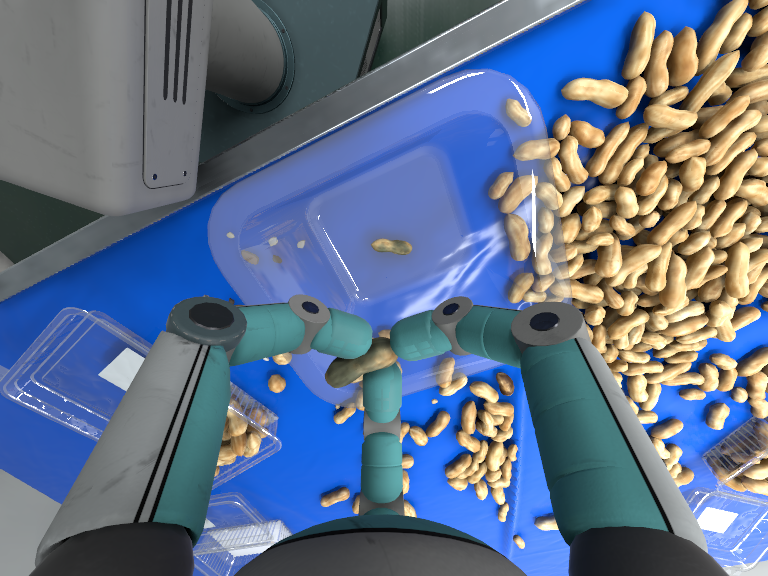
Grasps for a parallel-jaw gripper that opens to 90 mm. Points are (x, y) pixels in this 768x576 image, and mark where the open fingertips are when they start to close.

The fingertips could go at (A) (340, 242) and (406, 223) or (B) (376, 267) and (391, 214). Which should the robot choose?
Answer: B

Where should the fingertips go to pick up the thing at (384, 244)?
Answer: [[388, 259], [395, 226]]

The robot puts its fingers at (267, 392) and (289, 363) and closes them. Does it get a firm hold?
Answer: Yes

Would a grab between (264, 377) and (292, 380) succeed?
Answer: Yes

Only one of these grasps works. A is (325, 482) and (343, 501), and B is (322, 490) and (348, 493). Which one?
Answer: A

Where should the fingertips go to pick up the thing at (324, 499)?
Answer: [[316, 500], [354, 485]]

